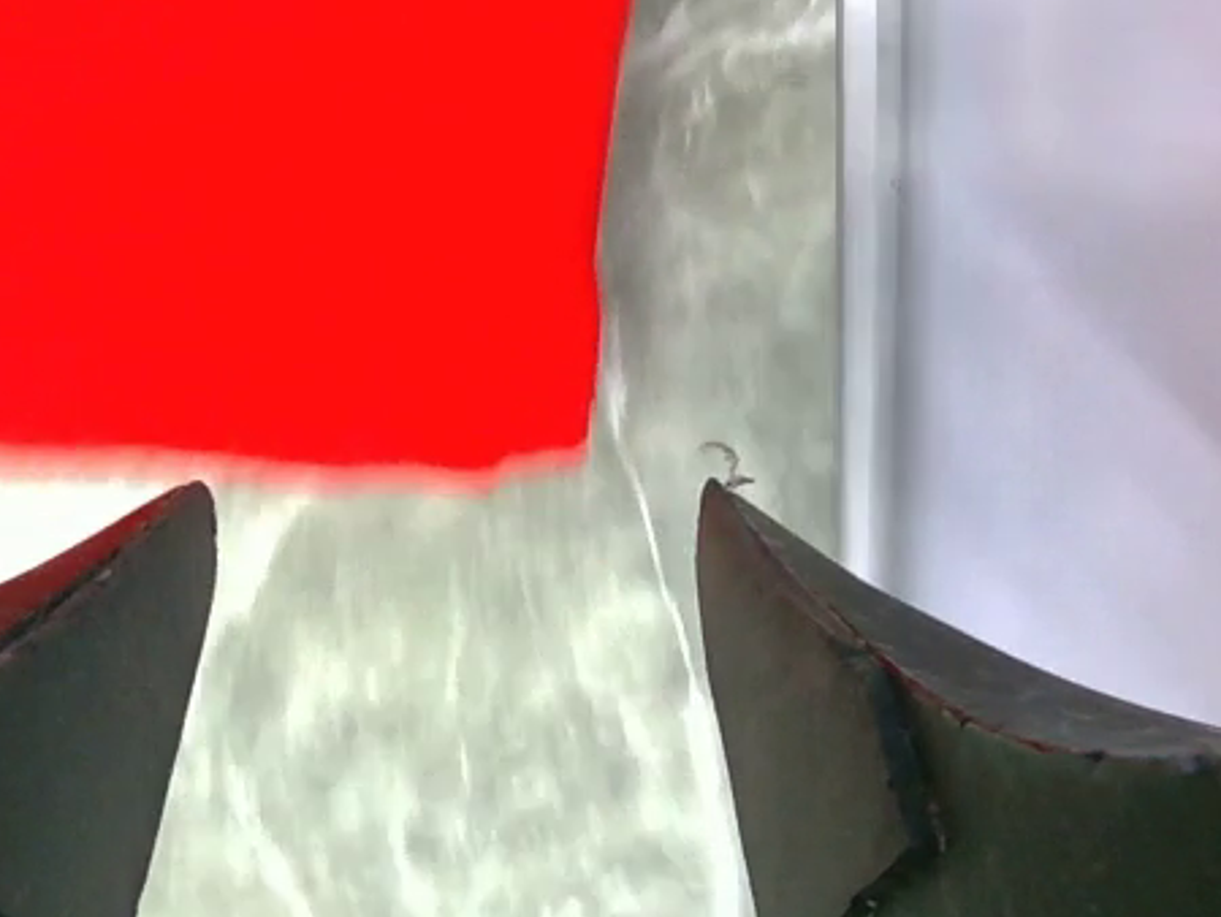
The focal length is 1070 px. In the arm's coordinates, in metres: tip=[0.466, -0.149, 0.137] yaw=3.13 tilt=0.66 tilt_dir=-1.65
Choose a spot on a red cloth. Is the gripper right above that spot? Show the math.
Red cloth: pixel (77, 88)
Spot straight below the gripper: (446, 371)
Gap right in the picture ≈ -0.077 m
Gap up in the picture ≈ 0.062 m
Picture right, in the arm's axes = (cos(yaw), sin(yaw)) = (cos(3.13), sin(3.13)) = (-1.000, 0.012)
Picture up, in the arm's axes = (-sin(yaw), cos(yaw)) = (-0.012, -1.000)
Move = gap right × picture right + gap up × picture up = -0.077 × (-1.000, 0.012) + 0.062 × (-0.012, -1.000) = (0.076, -0.063) m
Goal = tip + move = (0.466, -0.149) + (0.076, -0.063) = (0.542, -0.212) m
Distance to move = √(0.076² + (-0.063)²) = 0.099 m
Lined up (within 0.02 m)? 0.099 ≥ 0.02, so no
